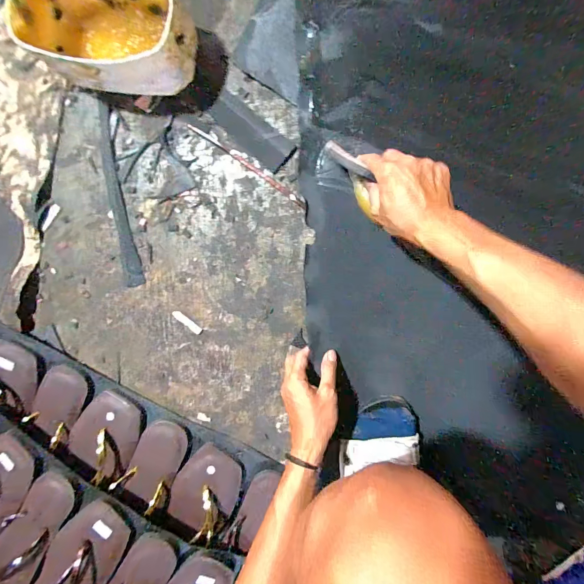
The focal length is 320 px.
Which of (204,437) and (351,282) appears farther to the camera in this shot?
(204,437)

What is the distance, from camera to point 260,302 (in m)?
0.49

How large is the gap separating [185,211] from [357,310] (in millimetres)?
294

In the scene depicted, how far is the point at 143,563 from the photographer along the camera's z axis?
0.50 metres

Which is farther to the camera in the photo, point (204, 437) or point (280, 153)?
point (204, 437)

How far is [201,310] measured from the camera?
0.51 metres

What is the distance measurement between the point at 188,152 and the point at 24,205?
25.0cm

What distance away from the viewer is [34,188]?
49.3 cm

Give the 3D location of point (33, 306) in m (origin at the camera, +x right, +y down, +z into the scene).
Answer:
(-0.398, 0.021, 0.535)

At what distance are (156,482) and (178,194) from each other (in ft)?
1.41

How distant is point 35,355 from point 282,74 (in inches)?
21.89

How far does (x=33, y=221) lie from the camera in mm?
502

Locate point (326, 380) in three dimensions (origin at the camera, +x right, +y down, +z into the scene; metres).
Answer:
(0.048, 0.115, 0.430)

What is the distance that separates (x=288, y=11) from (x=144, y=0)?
18.6cm

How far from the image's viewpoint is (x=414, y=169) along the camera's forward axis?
0.32 meters

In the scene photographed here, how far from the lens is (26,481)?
0.51 metres

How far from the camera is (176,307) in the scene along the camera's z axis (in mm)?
511

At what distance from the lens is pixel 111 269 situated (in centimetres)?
51.8

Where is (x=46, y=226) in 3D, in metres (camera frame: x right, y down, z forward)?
(-0.367, -0.100, 0.511)

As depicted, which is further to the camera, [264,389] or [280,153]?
[264,389]

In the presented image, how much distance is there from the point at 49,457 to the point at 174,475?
0.17 m
